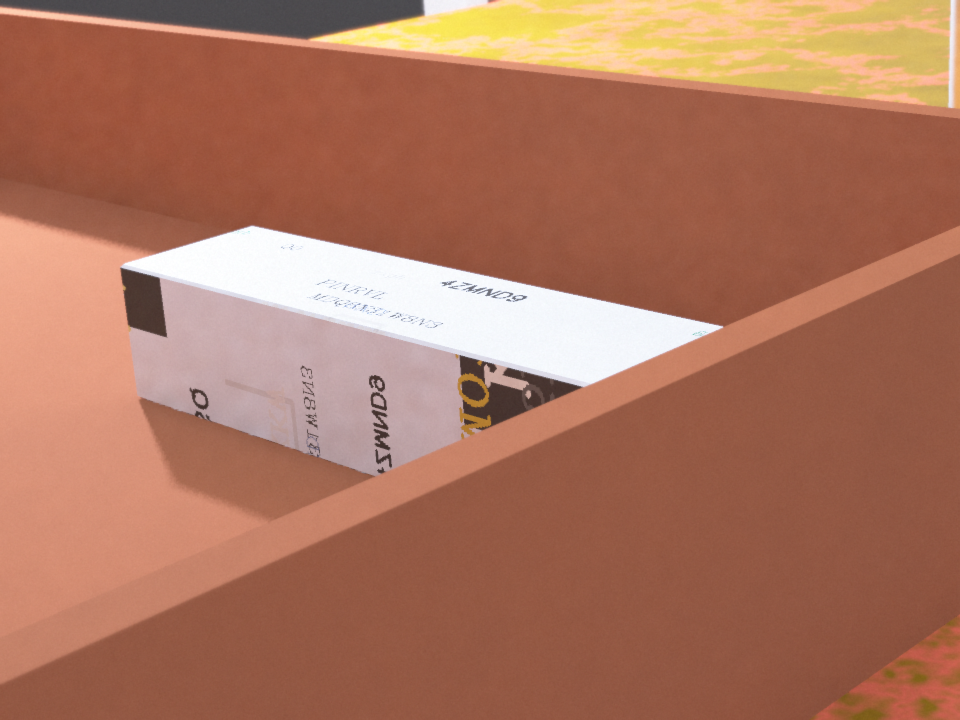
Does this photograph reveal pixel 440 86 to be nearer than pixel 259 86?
Yes

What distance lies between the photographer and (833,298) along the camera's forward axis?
0.306 meters

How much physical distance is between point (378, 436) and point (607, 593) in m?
0.160

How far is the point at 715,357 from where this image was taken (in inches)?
11.07

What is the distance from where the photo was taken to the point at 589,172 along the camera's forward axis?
0.525m

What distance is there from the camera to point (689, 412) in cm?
27.6

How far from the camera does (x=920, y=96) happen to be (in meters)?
0.825

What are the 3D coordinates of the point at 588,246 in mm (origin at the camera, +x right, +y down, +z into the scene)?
(32, -34, 533)

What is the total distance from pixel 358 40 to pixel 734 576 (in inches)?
32.87

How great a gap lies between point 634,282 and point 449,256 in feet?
0.258

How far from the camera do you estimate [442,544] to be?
242 mm

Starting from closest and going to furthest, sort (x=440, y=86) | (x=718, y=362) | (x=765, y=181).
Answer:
1. (x=718, y=362)
2. (x=765, y=181)
3. (x=440, y=86)

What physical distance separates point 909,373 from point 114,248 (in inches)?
15.39

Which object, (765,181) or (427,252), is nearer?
(765,181)

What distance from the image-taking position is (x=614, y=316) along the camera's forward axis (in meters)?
0.411

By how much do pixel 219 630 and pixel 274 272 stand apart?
25.5 centimetres

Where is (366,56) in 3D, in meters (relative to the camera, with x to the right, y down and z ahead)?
(-0.037, -0.099, 0.580)

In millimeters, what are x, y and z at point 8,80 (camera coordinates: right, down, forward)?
(-197, -117, 745)

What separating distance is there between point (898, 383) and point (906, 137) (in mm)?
142

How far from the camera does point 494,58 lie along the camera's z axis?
996 mm

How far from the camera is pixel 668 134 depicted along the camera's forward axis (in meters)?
0.499

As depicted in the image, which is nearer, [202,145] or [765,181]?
[765,181]

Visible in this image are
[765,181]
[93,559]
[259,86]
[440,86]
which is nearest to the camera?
[93,559]
